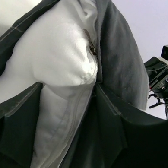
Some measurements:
To be level with the pillow at (55, 56), the gripper must still advance 8 millimeters.
The horizontal offset in the image from the tool tip to the pillow at (55, 56) is 10 millimeters to the left.
